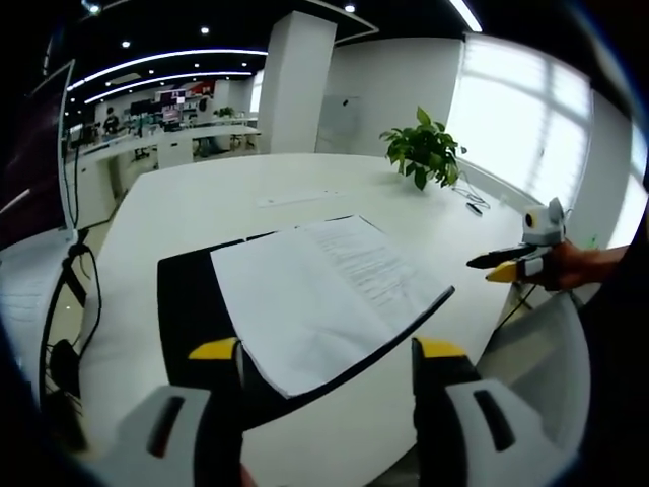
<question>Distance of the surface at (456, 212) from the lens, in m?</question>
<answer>Estimated at 0.791 metres.</answer>
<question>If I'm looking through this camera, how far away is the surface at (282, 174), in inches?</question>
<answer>It's about 31.4 inches away.</answer>
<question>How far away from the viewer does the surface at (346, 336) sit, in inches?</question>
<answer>Looks like 10.3 inches.</answer>
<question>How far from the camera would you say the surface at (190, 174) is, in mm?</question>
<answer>Estimated at 706 millimetres.</answer>
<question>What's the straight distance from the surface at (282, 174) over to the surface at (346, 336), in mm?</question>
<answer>It's about 695 millimetres.</answer>
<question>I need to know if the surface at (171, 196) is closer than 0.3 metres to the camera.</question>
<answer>no</answer>
